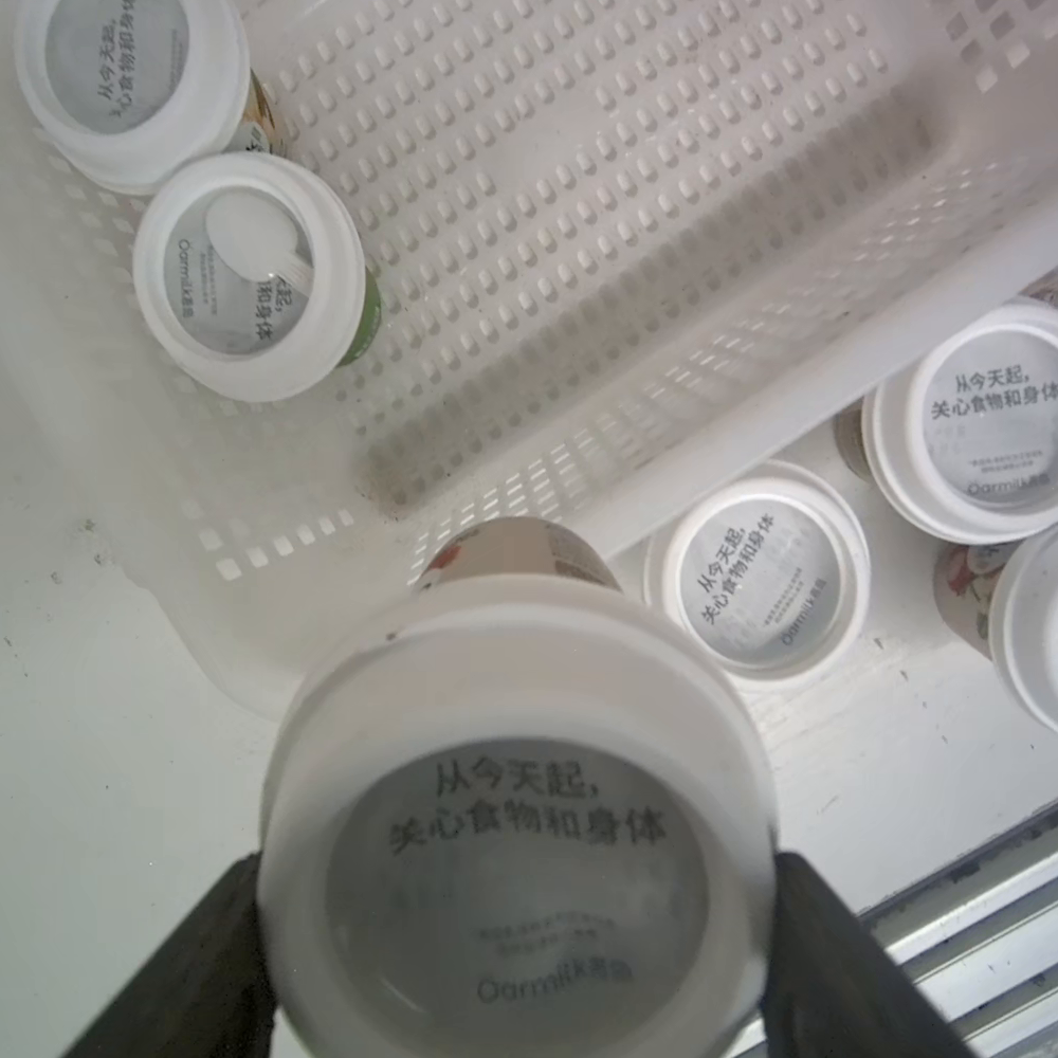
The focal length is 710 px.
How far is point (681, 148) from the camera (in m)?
0.285
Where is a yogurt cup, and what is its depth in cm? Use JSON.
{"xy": [146, 94], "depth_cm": 22.0}
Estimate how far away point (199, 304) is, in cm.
22.2
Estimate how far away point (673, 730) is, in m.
0.076
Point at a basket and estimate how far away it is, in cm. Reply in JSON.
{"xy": [703, 116], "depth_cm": 28.5}
